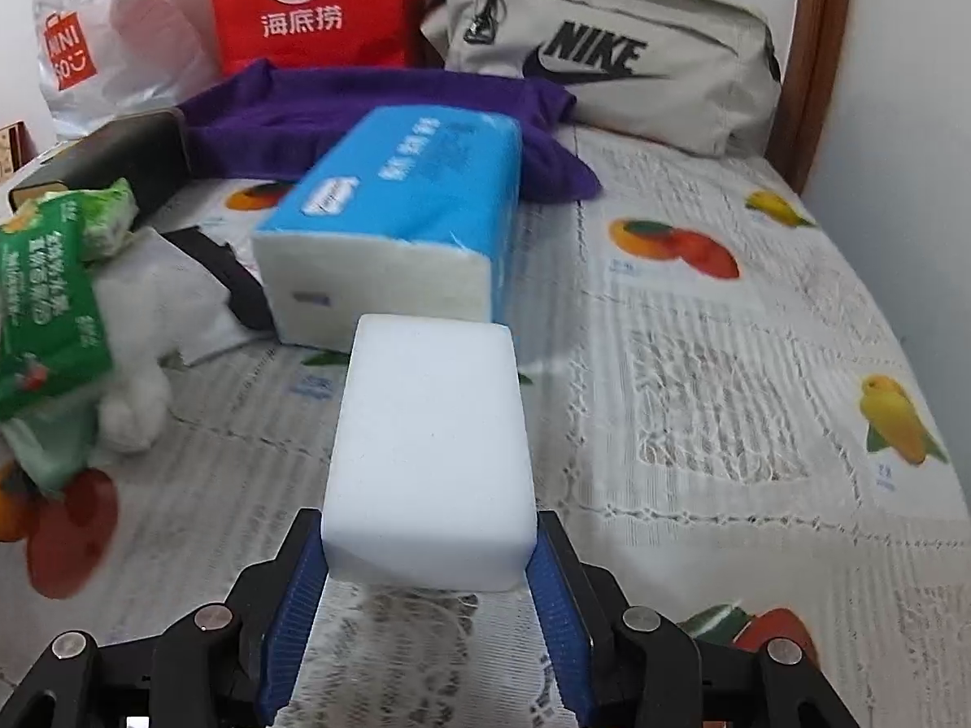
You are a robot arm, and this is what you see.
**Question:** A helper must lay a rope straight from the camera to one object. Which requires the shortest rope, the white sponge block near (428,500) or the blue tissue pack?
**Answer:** the white sponge block

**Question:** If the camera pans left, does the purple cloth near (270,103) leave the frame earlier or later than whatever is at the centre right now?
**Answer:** later

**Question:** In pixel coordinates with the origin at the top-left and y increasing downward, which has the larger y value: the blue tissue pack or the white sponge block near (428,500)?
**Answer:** the white sponge block

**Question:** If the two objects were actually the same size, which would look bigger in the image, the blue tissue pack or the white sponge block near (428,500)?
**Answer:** the white sponge block

